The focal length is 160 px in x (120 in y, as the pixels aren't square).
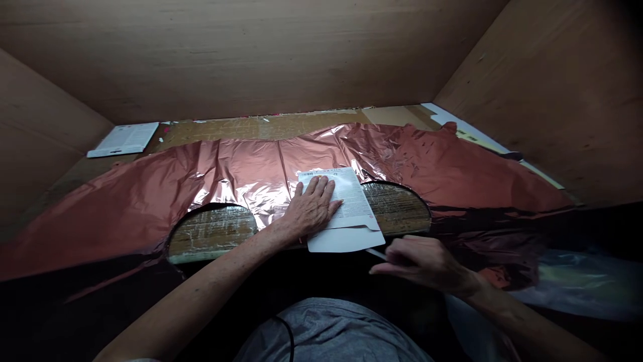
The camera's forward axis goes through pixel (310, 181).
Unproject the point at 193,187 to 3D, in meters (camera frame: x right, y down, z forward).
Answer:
(-0.266, 0.017, 0.362)

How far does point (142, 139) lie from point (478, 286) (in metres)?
0.86

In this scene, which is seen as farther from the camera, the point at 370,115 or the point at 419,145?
the point at 370,115

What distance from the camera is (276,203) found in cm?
33.5

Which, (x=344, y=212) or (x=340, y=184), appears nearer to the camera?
(x=344, y=212)

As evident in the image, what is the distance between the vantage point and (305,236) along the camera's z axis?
0.944 ft

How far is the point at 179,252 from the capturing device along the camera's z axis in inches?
11.22

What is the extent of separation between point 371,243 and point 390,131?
431 millimetres

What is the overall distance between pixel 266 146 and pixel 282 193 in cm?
21.1

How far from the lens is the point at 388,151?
1.431ft

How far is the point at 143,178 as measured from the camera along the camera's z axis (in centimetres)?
39.2

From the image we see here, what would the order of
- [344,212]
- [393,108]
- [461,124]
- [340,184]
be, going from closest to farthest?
[344,212], [340,184], [461,124], [393,108]

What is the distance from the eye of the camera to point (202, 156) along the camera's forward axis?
42.9cm

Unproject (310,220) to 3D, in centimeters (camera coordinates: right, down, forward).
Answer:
(0.1, 8.7, 26.9)

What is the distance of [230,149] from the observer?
44.7 centimetres

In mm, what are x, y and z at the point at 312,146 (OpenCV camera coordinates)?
(7, -136, 456)

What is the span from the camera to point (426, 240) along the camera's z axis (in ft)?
0.76

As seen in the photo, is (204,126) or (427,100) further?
(427,100)

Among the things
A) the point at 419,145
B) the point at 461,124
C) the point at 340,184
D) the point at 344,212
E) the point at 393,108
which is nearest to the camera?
the point at 344,212

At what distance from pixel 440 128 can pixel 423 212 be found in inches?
15.94

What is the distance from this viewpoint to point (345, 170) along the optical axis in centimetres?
38.3

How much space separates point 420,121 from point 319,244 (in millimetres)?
612

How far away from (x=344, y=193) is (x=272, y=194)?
15.8cm
